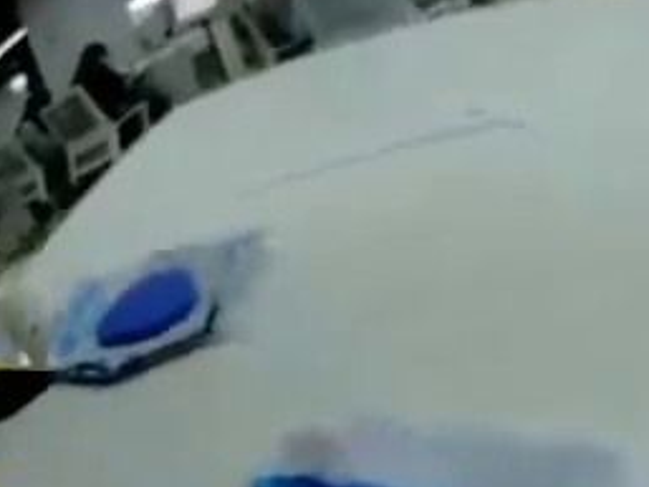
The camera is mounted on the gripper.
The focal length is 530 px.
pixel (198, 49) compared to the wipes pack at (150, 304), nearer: the wipes pack at (150, 304)
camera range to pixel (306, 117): 693 millimetres
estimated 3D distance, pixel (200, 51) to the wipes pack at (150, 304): 3652 millimetres
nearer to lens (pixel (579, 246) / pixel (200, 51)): pixel (579, 246)
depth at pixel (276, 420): 275 millimetres
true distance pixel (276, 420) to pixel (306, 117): 488 millimetres
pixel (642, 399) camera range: 187 millimetres
